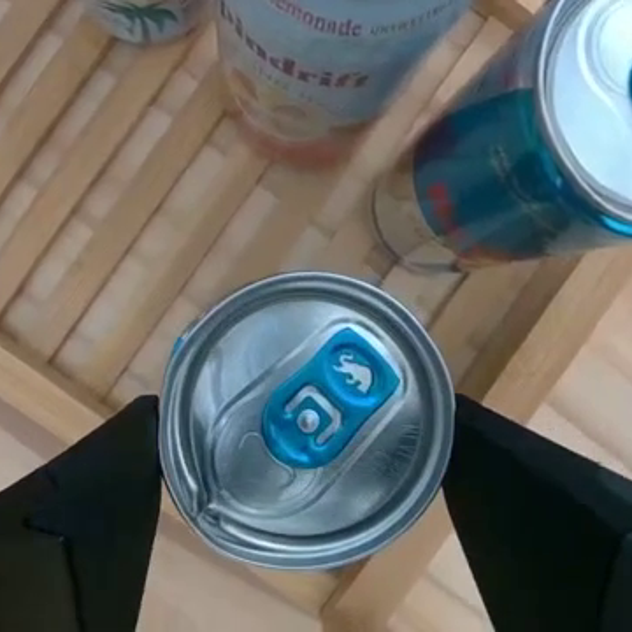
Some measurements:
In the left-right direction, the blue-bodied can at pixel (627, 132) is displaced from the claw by 5.6 centimetres to the right.
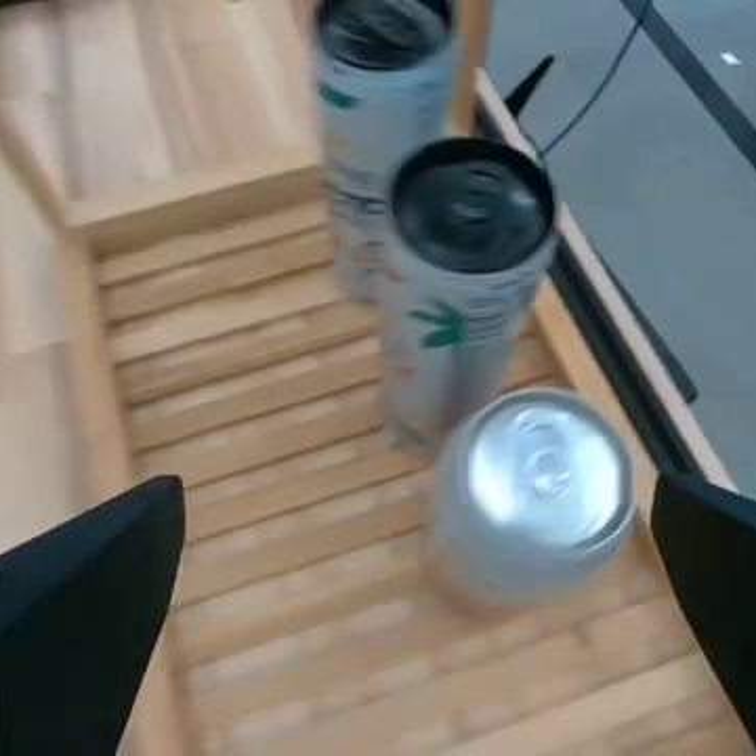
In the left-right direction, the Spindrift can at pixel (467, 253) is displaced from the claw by 2.2 centimetres to the right.
